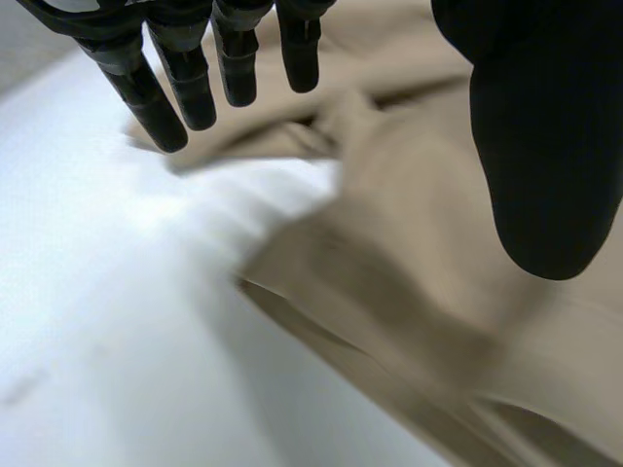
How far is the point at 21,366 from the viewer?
239mm

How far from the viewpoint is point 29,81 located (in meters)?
0.597

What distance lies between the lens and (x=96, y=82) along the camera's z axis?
0.500m

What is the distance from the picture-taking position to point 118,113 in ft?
1.415

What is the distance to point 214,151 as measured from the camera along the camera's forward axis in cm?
33.4

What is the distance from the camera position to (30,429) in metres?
0.211

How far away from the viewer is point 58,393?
8.77 inches
